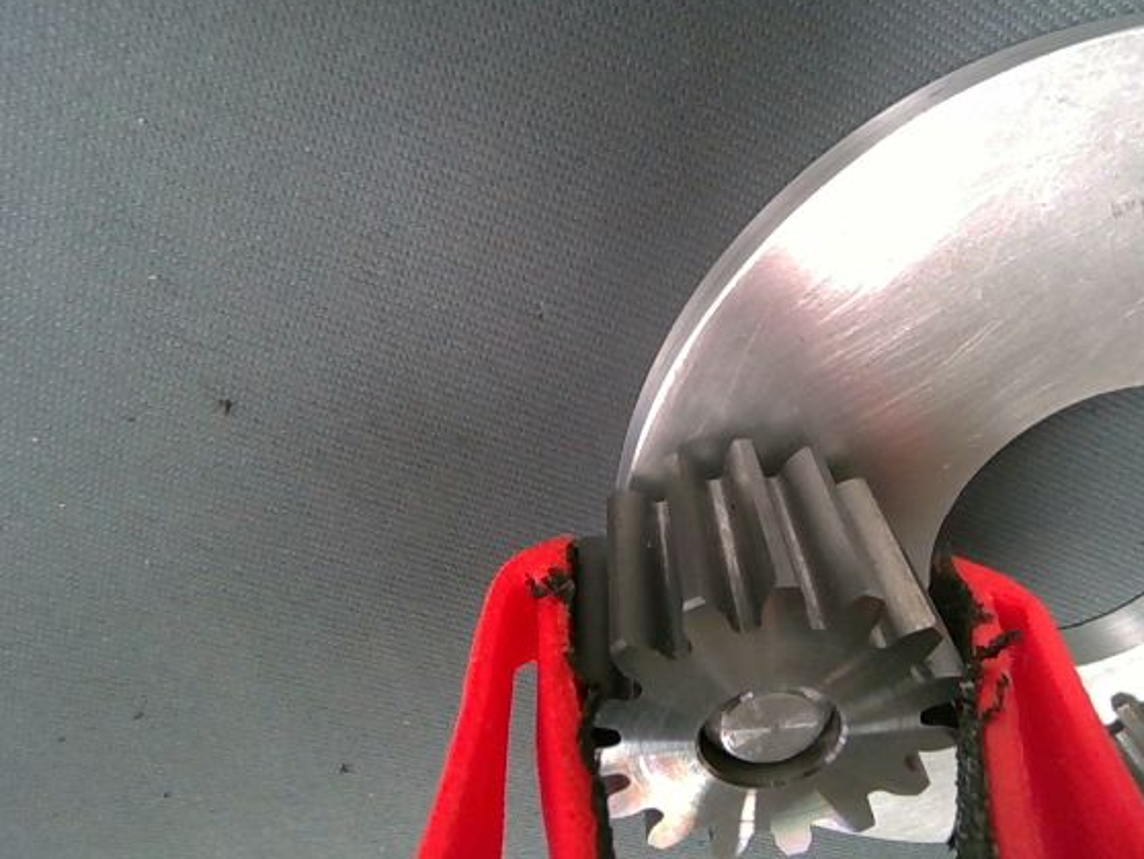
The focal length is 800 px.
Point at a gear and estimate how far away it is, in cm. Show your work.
Position in the image: (782, 644)
Opposite edges: (612, 641), (958, 662)
Span in the image = √((958 − 612)² + (662 − 641)²) = 347 px
True span ≈ 3.5 cm
Depth = focal length × true span / span in the image = 800 × 3.5 / 347 = 8.1 cm
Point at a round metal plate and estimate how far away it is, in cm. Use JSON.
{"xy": [1046, 234], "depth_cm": 9.0}
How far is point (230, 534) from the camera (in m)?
0.11
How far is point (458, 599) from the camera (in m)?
0.12
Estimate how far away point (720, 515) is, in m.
0.09
